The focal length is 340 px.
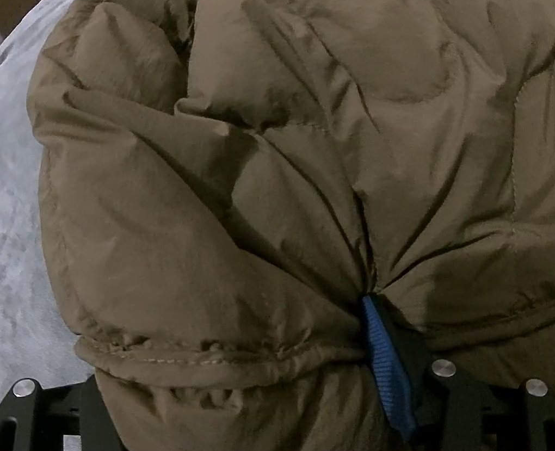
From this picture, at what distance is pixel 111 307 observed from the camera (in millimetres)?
67

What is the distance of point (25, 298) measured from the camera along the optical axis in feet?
0.63

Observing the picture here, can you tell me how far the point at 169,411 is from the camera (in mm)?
58

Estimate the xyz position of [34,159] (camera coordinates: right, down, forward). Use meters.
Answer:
(-0.237, -0.065, 0.259)

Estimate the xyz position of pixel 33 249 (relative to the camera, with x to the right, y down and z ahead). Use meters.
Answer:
(-0.190, 0.018, 0.210)

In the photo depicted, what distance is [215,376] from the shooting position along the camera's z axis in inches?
2.40

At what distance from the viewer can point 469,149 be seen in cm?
11.1

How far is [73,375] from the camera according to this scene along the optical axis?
0.16m

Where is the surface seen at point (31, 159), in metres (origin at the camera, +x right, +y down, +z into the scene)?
(-0.242, -0.065, 0.259)

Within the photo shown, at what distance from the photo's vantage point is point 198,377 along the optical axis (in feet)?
0.20

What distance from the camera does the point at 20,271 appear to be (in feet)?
0.67

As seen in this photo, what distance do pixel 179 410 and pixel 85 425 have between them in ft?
0.08

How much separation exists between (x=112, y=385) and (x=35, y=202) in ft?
0.81

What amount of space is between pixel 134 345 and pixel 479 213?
11.9cm

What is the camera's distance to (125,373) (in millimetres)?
63

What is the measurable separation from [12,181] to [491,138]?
0.37 metres
